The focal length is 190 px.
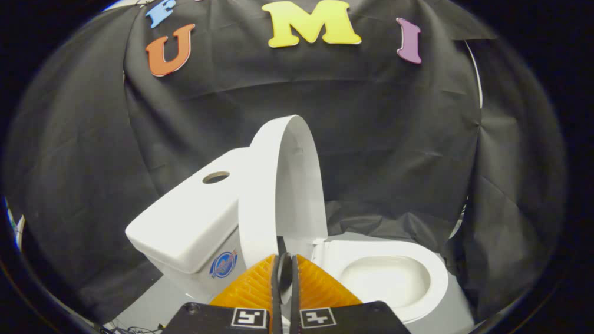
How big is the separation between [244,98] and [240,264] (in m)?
0.835

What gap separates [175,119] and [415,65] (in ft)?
4.382

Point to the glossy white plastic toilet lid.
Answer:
(283, 189)

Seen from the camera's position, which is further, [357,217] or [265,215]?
[357,217]

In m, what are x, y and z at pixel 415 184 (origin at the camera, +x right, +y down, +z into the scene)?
(0.711, 0.104, 0.977)

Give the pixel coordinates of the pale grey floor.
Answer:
[156, 303]

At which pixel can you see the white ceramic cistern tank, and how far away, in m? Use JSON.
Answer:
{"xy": [188, 221], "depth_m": 0.206}

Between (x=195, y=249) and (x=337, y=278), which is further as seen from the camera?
(x=337, y=278)

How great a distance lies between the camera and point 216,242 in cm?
20.3

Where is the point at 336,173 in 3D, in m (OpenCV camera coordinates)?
(0.224, 0.039, 1.056)

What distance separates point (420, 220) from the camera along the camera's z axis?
0.987 m

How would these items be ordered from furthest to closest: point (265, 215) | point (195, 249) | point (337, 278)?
1. point (337, 278)
2. point (195, 249)
3. point (265, 215)

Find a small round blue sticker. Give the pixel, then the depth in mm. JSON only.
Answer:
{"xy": [223, 263], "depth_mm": 209}

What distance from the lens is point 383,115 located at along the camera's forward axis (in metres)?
0.865

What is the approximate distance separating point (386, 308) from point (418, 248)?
53.9 centimetres

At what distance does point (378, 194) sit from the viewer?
3.507 ft

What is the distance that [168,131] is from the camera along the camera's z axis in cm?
92.7

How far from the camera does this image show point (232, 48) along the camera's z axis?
69.8cm

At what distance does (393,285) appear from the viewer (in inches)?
16.44

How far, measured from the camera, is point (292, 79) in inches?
31.29

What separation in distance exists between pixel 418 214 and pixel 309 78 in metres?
1.097
